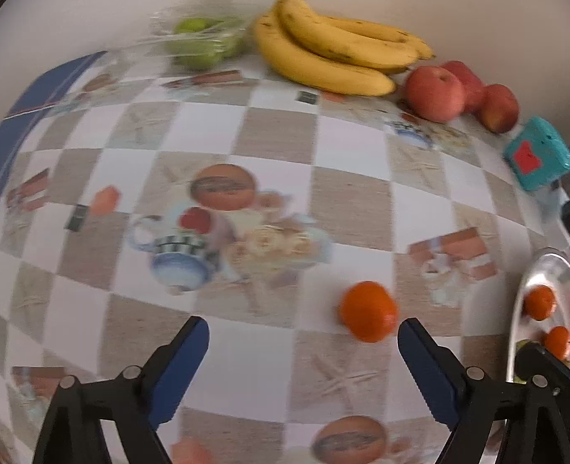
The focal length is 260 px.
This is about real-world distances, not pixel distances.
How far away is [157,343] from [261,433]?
0.282ft

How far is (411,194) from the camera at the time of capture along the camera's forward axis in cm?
19.7

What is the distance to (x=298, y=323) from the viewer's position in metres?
0.153

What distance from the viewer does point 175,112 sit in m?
0.215

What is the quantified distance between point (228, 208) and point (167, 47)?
223 millimetres

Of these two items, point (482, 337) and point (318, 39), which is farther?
point (318, 39)

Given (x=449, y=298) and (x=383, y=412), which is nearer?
(x=383, y=412)

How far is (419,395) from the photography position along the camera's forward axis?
0.135 metres

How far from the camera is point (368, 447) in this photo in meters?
0.118

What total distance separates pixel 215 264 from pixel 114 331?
3.48 inches

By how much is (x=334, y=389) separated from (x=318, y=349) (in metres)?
0.029

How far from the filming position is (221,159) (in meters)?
0.196

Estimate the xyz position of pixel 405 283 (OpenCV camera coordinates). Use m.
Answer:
(0.086, 0.037, 0.167)

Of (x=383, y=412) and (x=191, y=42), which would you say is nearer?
(x=383, y=412)

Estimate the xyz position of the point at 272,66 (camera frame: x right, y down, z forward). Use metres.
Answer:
(-0.017, -0.181, 0.239)

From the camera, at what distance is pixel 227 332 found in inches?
5.78

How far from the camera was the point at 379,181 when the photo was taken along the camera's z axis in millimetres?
199
